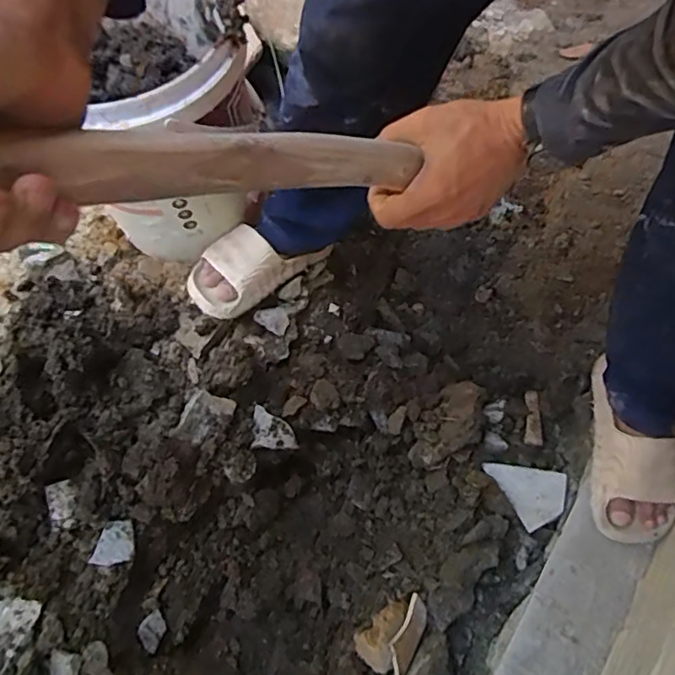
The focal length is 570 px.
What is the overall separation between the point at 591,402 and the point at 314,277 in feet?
1.663

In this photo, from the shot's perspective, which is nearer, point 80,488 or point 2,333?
point 80,488

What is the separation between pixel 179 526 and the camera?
2.897 ft

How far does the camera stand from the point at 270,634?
0.900 metres

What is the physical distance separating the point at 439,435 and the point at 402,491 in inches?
4.49

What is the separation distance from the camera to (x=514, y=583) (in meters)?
0.824

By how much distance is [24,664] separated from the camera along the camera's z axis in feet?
2.379

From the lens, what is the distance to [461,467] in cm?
92.7

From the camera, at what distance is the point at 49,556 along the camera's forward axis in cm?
77.7

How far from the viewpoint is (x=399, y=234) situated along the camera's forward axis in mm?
1228

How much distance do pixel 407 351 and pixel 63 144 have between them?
80.9 cm

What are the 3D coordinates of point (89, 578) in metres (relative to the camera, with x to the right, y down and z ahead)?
(-0.348, 0.338, 0.801)

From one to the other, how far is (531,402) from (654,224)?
1.399 feet

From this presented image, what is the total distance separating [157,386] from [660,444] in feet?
2.403

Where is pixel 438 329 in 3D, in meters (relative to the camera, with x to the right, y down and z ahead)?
(0.204, -0.016, 1.154)

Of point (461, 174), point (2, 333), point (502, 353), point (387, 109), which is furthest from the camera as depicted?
point (502, 353)

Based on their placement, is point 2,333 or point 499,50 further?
point 499,50

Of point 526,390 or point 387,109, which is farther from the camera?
point 526,390

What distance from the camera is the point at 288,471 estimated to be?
3.206 ft

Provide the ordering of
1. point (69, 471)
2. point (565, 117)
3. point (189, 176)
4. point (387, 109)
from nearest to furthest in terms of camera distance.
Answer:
point (189, 176)
point (565, 117)
point (387, 109)
point (69, 471)

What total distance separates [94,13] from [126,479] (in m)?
0.668

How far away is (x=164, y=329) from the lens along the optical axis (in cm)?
91.8

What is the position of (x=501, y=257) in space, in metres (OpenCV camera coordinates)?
(0.340, -0.165, 1.180)
